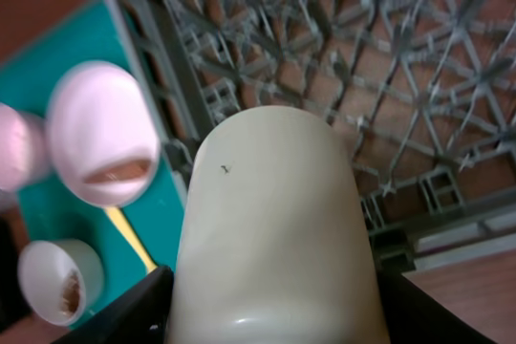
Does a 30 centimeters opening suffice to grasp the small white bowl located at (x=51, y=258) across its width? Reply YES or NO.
YES.
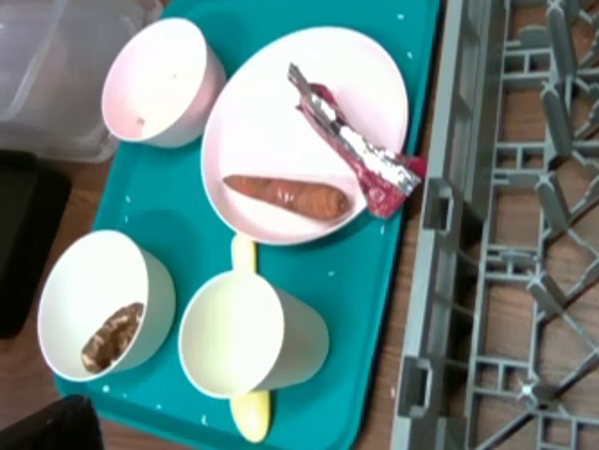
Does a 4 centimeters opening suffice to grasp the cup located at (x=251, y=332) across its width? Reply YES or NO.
NO.
